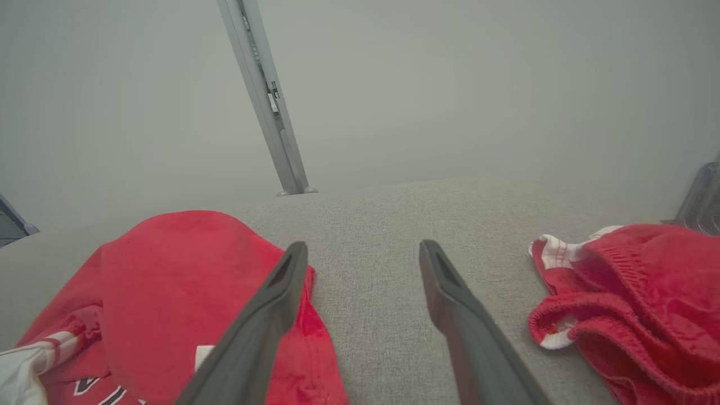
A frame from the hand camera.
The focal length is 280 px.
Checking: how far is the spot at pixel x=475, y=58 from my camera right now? That's 54.0 cm.
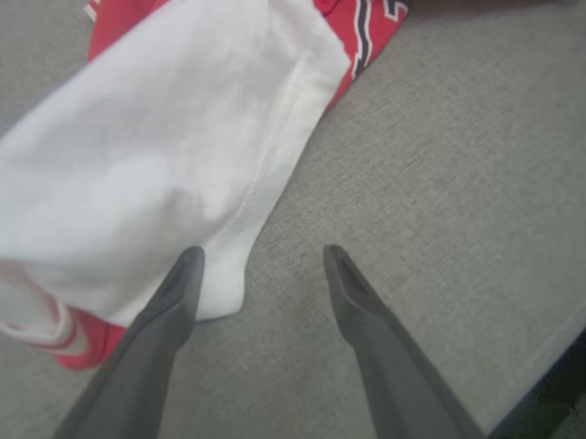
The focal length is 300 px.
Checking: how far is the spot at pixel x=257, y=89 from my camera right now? That's 10.2 cm.
